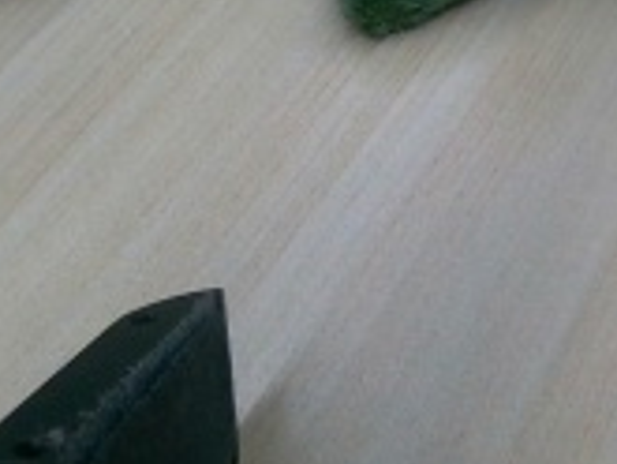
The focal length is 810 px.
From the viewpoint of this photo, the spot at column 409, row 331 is 11.1 cm away.
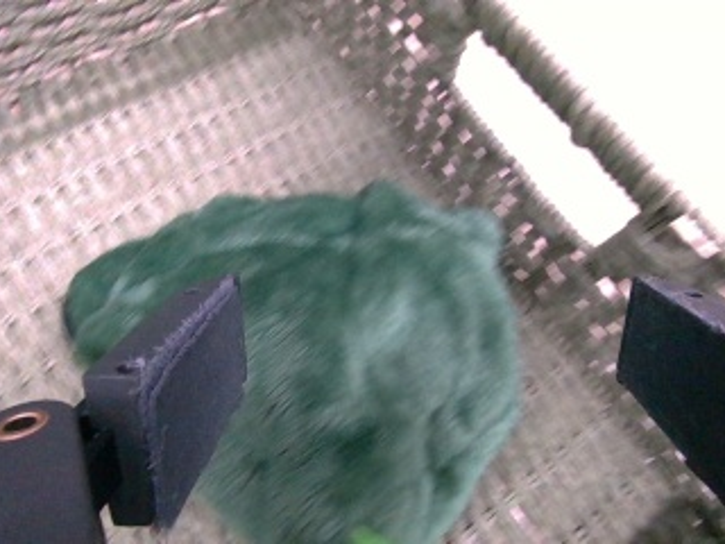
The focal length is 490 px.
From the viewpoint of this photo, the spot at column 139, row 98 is 25.6 cm away.
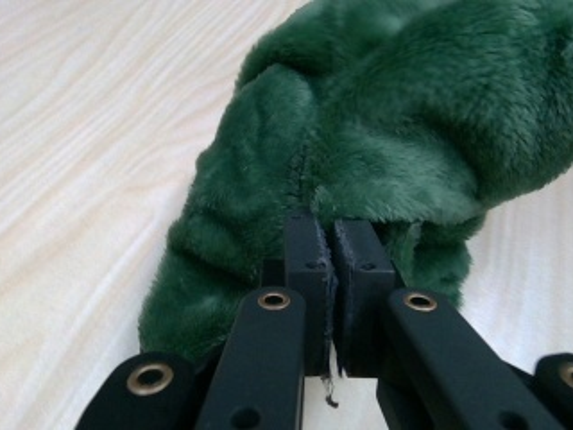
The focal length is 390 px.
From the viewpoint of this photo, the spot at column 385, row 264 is 7.9 cm away.
